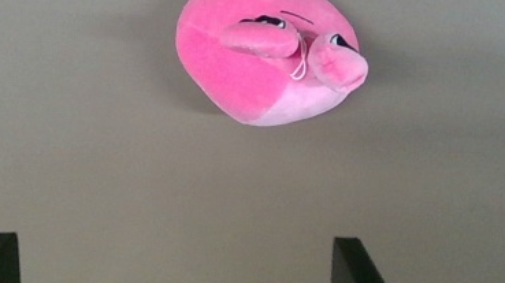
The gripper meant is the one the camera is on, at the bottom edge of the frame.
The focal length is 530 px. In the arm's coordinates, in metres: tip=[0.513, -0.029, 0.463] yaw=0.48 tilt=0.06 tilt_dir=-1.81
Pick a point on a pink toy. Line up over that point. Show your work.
Pink toy: at (264, 44)
Where the gripper would land: (213, 86)
Gap right in the picture ≈ 0.045 m
Gap up in the picture ≈ 0.047 m
Picture right, in the arm's axes = (cos(yaw), sin(yaw)) = (cos(0.48), sin(0.48)) = (0.887, 0.462)
Picture up, in the arm's axes = (-sin(yaw), cos(yaw)) = (-0.462, 0.887)
Move = gap right × picture right + gap up × picture up = 0.045 × (0.887, 0.462) + 0.047 × (-0.462, 0.887) = (0.018, 0.062) m
New position = tip + move = (0.513, -0.029) + (0.018, 0.062) = (0.531, 0.033) m
Length of the move = √(0.018² + 0.062²) = 0.065 m
Lined up to begin with (within 0.02 m)? 0.065 ≥ 0.02, so no
